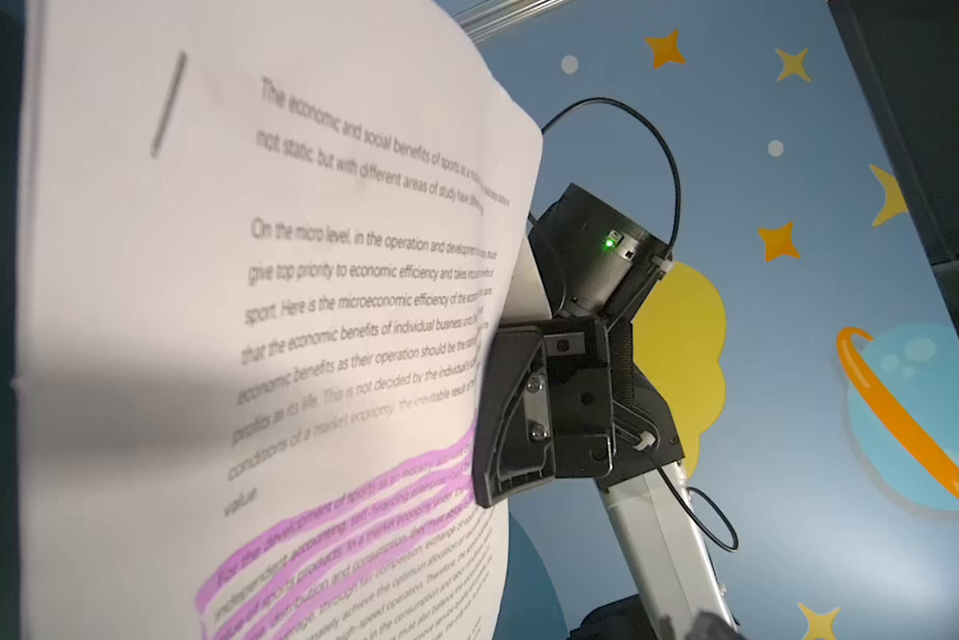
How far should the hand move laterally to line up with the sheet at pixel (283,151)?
1.9 centimeters left

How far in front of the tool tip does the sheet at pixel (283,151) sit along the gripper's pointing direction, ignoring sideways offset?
around 1.9 centimeters

